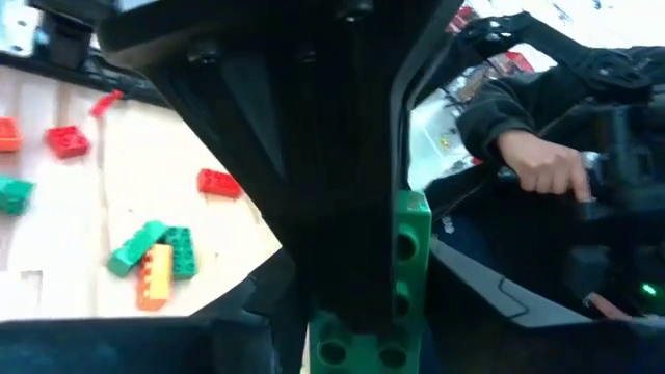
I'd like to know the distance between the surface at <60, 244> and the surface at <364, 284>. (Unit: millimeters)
401 mm
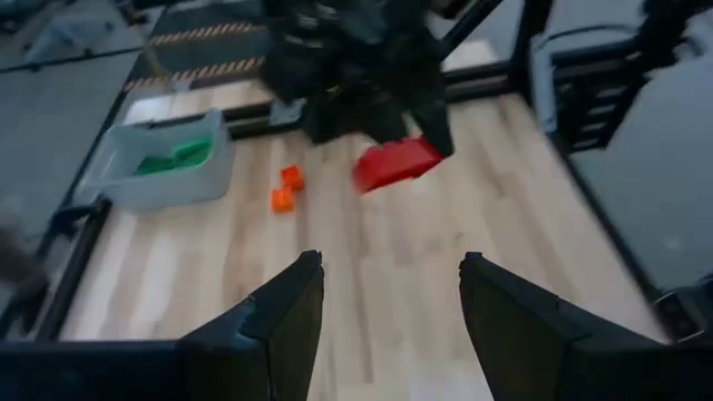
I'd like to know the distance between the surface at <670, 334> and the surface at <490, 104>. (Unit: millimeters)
420 mm
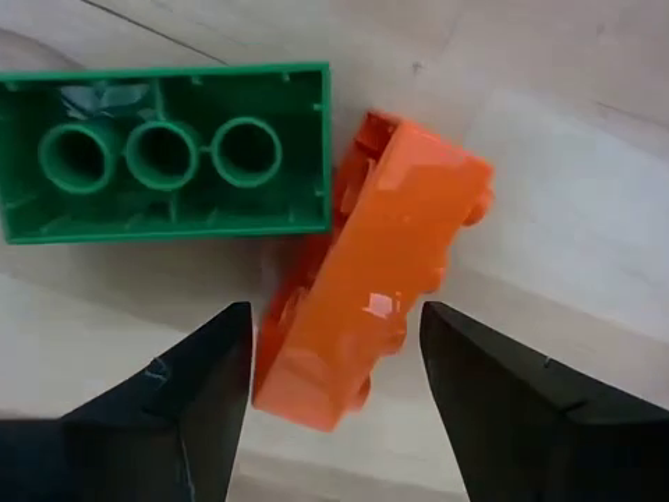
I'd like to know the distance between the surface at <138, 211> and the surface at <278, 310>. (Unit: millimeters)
38 mm
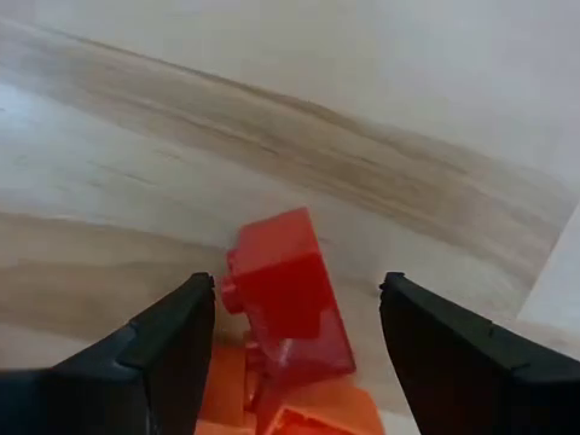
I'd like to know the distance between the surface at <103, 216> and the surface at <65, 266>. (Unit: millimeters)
20 mm
